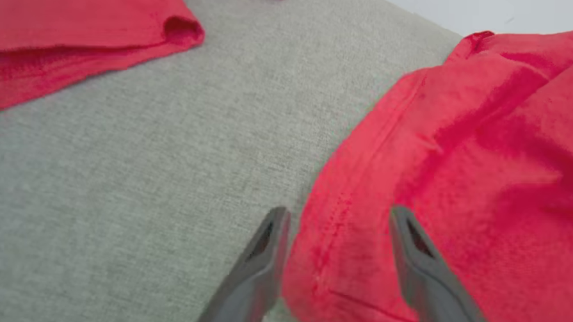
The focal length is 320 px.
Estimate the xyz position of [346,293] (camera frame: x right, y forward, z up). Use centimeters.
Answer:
(2.2, 11.2, -4.8)

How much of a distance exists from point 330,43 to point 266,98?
78 mm

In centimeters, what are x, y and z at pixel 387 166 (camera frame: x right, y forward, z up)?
(4.6, 13.9, -0.2)

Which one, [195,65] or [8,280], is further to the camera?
[195,65]

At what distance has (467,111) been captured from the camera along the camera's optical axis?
0.507ft

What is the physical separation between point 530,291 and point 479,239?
0.034 metres

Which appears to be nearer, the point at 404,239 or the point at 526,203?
the point at 404,239

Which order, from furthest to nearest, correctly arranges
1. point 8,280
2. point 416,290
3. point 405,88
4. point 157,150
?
1. point 405,88
2. point 157,150
3. point 8,280
4. point 416,290

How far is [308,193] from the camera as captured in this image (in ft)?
0.454

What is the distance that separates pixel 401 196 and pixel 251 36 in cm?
13.1

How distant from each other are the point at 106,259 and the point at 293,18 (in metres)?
0.184

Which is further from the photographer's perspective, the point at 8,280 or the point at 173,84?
the point at 173,84

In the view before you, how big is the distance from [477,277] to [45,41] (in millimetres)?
211

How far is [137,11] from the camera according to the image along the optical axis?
0.547ft

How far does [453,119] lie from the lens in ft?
0.498

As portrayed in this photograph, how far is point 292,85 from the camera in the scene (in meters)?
0.176

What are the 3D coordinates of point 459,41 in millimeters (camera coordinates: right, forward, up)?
(164, 281, 115)

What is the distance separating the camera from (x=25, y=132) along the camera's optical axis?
0.129m

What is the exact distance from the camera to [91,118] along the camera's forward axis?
13.9 centimetres

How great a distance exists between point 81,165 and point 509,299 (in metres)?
0.188

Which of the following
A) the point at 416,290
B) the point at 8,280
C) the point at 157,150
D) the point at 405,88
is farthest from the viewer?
the point at 405,88

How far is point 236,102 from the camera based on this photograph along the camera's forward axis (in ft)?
0.526

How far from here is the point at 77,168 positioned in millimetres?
128
